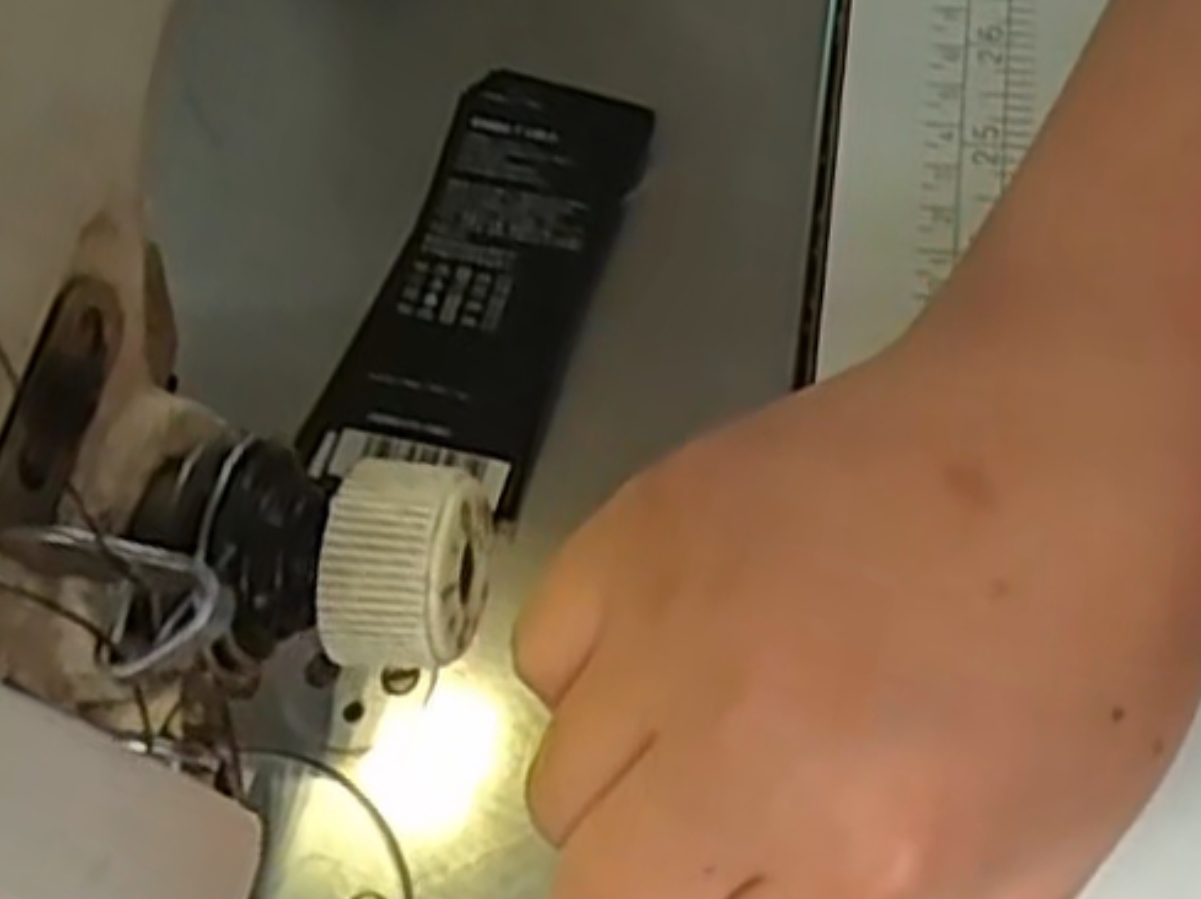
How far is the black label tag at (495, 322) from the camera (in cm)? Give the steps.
Edges: (552, 81), (412, 459)
Physical span: about 8.0 cm
Span in the image = sqrt((552 - 412)^2 + (459 - 81)^2) = 403 px
Focal length: about 1520 px
Depth = focal length * physical span / span in the image = 1520 * 8.0 / 403 = 30.2 cm
